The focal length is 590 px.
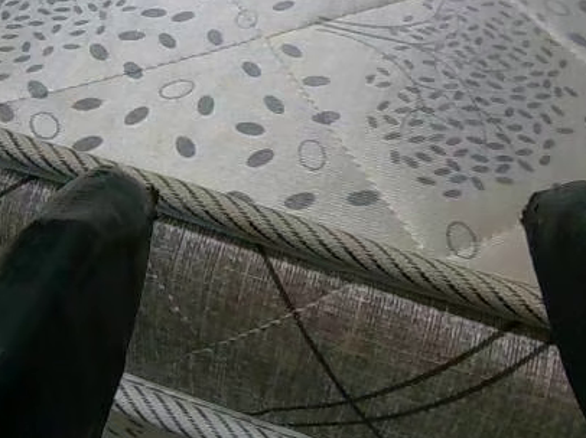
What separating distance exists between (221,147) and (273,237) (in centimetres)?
3.5

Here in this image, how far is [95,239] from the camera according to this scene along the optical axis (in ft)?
0.240

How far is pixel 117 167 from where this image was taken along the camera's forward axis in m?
0.165

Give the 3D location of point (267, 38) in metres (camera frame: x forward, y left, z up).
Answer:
(0.205, 0.009, 0.064)

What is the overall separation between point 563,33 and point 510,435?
0.484 ft

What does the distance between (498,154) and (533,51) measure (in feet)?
0.190

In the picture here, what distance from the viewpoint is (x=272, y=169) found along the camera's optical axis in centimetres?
17.1

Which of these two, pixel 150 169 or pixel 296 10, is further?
pixel 296 10

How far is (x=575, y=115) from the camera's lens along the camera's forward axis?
0.192 metres

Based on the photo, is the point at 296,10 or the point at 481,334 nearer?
the point at 481,334

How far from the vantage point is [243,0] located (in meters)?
0.217

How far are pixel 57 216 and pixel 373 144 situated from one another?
0.118m

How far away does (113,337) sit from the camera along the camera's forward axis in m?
0.081

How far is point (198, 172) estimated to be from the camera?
6.62 inches

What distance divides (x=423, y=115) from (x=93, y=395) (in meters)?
0.141

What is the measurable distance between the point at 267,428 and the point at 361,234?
0.221 ft

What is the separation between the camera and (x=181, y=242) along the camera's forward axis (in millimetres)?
161

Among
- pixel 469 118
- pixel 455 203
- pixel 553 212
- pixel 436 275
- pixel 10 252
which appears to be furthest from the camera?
pixel 469 118

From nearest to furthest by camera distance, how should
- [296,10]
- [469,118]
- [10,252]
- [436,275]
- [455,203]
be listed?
[10,252] → [436,275] → [455,203] → [469,118] → [296,10]

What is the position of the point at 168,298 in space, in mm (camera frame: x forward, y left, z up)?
(167, 35, -22)

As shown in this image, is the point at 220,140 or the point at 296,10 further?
the point at 296,10

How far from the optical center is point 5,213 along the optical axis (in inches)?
6.64

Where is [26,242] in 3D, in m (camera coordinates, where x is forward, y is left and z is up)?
(0.070, 0.032, -0.003)
